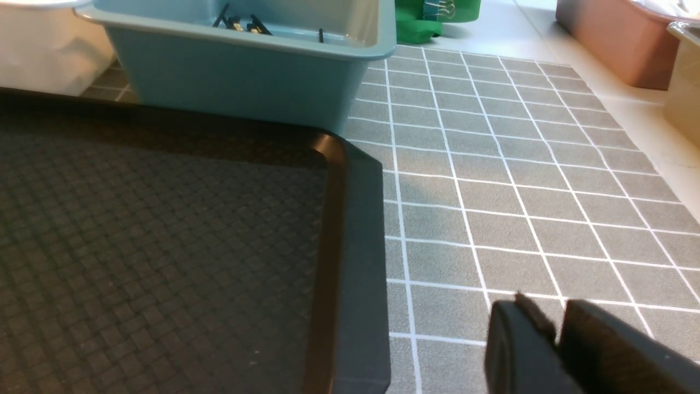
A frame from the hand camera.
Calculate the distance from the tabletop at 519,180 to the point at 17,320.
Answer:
14.8in
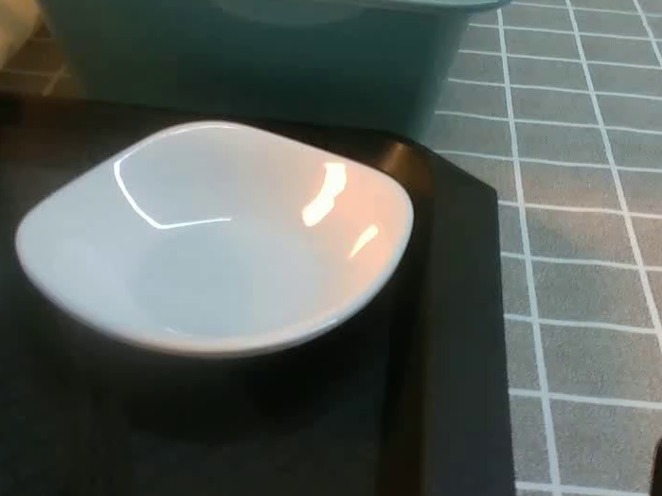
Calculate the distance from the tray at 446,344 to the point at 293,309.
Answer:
2.8in
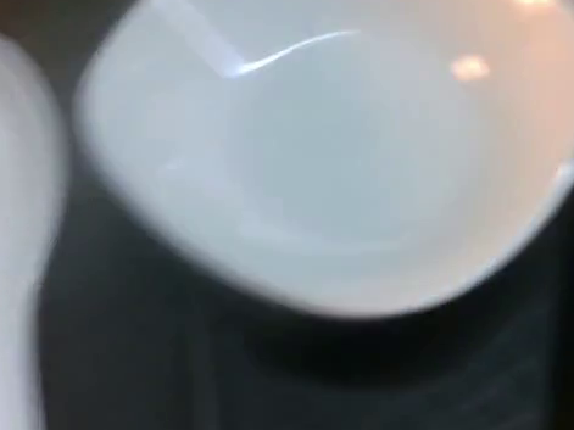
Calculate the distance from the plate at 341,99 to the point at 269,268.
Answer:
2.8in
